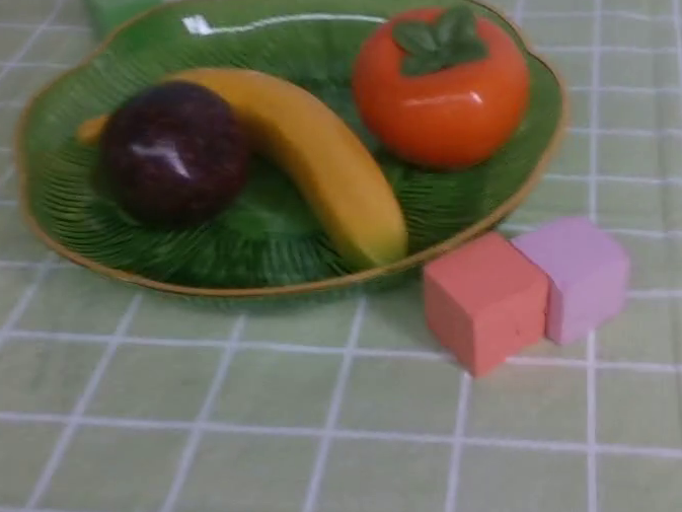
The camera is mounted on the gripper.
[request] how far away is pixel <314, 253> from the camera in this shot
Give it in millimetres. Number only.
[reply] 404
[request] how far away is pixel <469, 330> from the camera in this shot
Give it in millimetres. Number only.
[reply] 331
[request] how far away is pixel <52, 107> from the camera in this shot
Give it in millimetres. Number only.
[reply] 446
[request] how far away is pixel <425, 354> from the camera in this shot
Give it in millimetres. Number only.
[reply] 358
